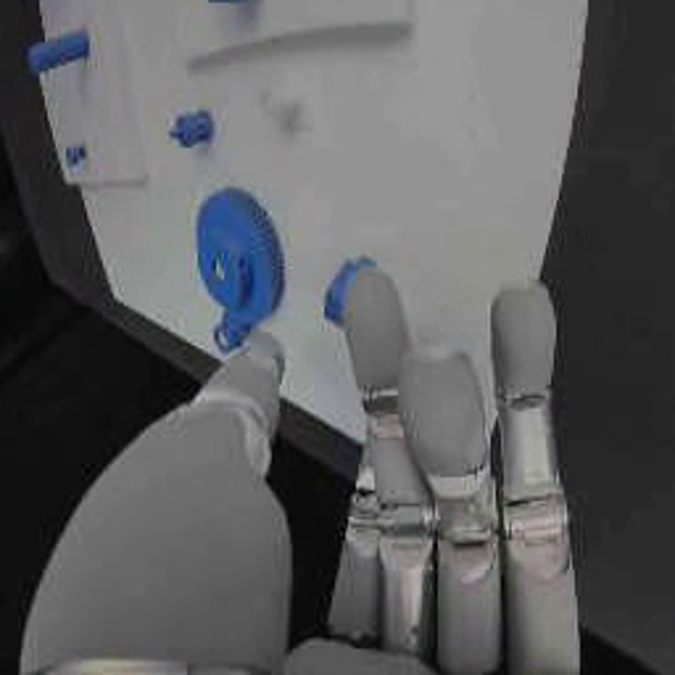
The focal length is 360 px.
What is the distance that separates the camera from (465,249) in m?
0.15

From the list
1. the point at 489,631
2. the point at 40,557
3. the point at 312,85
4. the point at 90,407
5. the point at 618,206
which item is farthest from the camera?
the point at 90,407

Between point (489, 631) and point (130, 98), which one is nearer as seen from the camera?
point (489, 631)

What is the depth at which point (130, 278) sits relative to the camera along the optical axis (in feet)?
1.01

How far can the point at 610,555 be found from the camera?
0.15 m

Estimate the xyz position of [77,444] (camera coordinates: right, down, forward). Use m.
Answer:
(-0.592, 0.167, 0.674)

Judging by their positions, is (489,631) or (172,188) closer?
(489,631)

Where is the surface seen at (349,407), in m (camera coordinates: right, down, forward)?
(0.008, 0.035, 0.225)

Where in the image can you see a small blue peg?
(344, 286)

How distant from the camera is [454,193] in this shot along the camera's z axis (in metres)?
0.14

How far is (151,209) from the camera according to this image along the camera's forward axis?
247 mm

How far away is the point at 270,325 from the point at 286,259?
0.141ft

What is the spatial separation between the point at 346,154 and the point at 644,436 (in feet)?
0.54

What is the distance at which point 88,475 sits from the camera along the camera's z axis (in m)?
0.61

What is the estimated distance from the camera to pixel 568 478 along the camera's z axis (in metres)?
0.16

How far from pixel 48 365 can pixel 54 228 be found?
0.72 m

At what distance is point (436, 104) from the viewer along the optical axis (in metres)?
0.12

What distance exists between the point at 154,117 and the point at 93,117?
8.3cm
